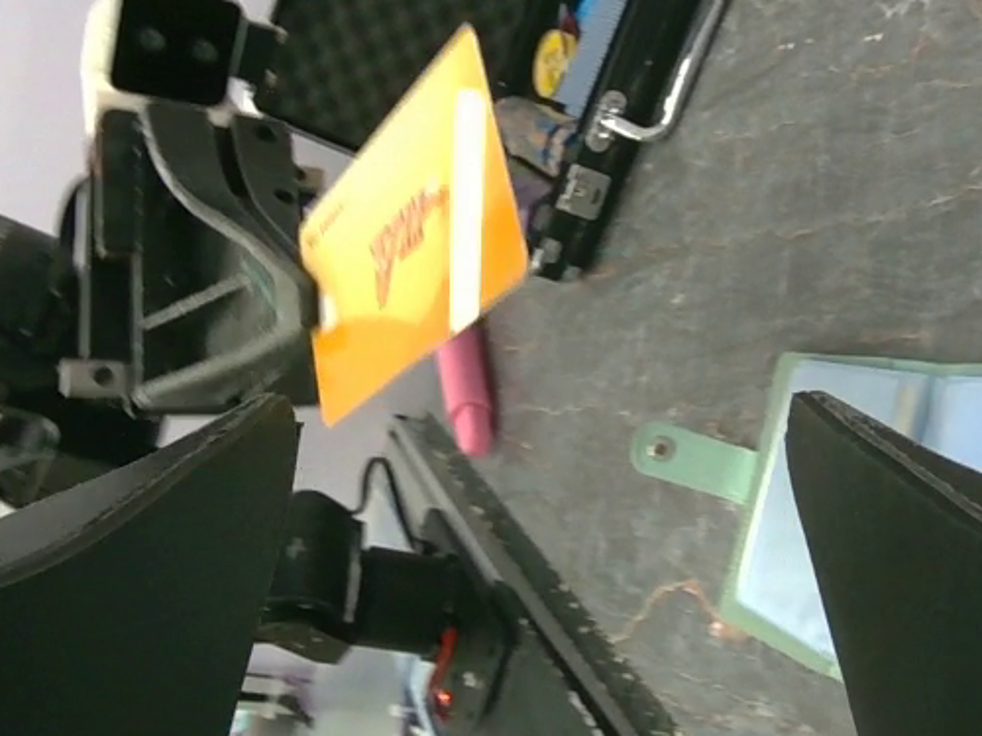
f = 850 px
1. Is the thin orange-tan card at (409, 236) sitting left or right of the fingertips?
Left.
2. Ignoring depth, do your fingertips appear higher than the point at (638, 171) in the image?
No.
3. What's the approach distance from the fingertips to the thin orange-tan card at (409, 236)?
42mm.
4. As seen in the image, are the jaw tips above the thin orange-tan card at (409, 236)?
No.
